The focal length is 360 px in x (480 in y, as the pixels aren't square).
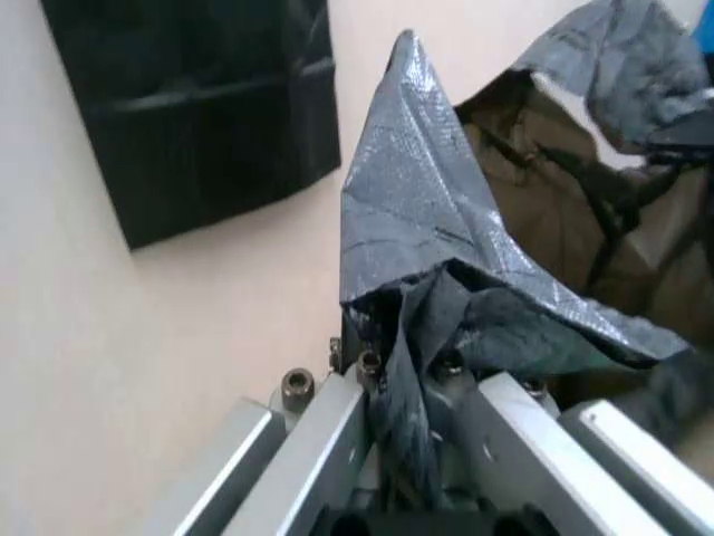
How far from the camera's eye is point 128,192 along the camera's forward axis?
0.392 m

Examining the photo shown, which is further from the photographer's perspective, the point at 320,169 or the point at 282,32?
the point at 320,169

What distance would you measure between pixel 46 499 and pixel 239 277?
319 millimetres

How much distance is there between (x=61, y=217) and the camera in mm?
377

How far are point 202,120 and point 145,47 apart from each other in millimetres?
72

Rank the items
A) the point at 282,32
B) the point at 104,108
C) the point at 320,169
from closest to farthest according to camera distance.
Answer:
1. the point at 104,108
2. the point at 282,32
3. the point at 320,169

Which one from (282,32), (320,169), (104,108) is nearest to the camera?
(104,108)

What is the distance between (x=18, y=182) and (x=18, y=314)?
10.9 cm

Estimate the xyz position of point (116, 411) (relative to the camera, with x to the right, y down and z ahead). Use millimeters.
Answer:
(-323, 143, 480)

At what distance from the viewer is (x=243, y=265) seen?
0.535m

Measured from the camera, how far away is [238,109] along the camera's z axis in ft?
1.381

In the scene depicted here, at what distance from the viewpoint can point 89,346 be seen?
43.3 centimetres

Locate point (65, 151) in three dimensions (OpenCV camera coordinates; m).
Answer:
(-0.296, -0.091, 0.362)

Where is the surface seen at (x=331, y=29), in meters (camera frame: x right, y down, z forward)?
(-0.033, -0.254, 0.505)

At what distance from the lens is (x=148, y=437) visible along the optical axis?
522 millimetres

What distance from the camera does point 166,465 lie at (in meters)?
0.556

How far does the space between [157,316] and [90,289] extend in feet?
0.268

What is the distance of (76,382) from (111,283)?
0.346ft

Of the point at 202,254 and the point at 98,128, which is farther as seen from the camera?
the point at 202,254

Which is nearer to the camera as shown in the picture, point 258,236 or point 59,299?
point 59,299

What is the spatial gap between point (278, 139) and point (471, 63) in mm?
452

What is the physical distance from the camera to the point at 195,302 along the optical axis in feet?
1.653

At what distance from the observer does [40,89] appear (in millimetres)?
337
